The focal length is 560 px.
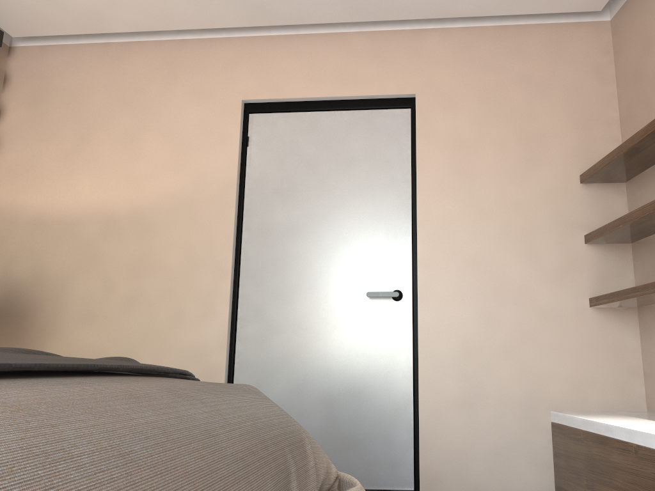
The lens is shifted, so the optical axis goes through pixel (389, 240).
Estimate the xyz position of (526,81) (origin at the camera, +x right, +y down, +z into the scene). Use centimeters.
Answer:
(76, -88, 312)

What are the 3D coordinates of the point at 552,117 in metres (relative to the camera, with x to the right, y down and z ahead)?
(0.89, -0.67, 3.07)

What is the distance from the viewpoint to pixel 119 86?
3317 mm

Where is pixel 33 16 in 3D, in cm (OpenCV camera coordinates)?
(-198, -125, 314)

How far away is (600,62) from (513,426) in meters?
2.01

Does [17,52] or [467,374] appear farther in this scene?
[17,52]

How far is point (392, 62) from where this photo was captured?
10.5ft

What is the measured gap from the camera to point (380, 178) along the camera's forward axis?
313 cm

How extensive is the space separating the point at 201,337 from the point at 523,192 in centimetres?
187

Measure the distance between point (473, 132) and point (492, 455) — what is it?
1672 millimetres

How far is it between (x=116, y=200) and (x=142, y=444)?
2893mm

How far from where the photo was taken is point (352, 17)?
3.14m

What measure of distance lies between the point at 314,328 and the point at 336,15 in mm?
1728

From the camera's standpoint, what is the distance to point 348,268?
3.03m

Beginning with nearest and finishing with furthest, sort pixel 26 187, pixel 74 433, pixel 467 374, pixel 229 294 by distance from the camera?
pixel 74 433, pixel 467 374, pixel 229 294, pixel 26 187

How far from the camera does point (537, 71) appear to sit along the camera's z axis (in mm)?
3132

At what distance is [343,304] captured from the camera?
9.81 feet

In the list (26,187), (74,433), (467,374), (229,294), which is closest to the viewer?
(74,433)

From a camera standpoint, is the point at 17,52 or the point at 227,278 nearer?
the point at 227,278

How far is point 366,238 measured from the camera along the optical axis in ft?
10.0

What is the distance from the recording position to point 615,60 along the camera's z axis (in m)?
3.10

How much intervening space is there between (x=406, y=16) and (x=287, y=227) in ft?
4.43

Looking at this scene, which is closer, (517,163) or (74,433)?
(74,433)
